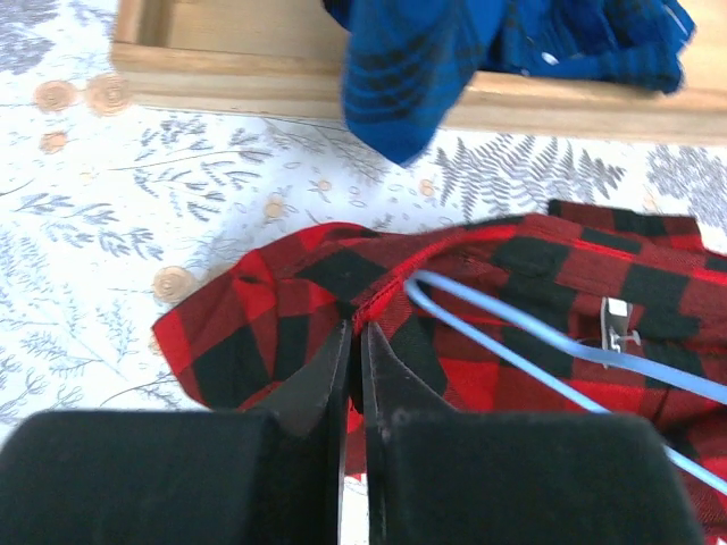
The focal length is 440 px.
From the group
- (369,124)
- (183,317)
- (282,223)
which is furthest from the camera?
(282,223)

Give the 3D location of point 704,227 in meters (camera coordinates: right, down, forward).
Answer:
(0.273, -0.041, 0.351)

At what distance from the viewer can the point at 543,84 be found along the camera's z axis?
30.5 centimetres

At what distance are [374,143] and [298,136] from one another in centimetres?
13.0

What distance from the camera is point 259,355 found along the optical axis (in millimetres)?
267

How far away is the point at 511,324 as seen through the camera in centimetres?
25.5

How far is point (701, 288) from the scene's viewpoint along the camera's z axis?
0.236 m

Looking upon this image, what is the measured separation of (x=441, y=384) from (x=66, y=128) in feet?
1.081

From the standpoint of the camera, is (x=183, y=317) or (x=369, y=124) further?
(x=183, y=317)

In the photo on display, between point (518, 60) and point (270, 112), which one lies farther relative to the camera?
point (270, 112)

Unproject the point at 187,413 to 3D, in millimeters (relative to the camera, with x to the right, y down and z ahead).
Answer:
(-14, 11, 34)

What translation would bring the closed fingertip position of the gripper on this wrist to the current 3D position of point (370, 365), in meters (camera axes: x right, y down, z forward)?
(0.005, 0.002, -0.045)

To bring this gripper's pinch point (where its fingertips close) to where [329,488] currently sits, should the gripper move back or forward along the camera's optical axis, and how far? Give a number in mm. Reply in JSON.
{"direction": "back", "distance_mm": 90}

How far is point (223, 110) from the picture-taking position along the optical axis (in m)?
0.335

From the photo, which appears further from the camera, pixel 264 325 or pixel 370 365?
pixel 264 325

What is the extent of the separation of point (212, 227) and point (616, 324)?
0.266 meters

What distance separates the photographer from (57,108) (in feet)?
1.076

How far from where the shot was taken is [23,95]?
0.328m

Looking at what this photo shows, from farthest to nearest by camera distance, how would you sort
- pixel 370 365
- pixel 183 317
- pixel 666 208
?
pixel 666 208 → pixel 183 317 → pixel 370 365

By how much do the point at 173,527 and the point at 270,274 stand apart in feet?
0.829

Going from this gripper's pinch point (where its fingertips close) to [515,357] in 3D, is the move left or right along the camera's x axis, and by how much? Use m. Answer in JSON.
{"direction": "right", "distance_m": 0.088}

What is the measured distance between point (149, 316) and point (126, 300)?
0.064ft

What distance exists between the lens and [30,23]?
0.343m

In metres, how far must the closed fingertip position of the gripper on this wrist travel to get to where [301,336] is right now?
0.121

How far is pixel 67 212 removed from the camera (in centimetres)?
31.0

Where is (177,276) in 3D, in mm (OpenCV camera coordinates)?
(-131, -2, 306)

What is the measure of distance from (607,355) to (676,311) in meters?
0.046
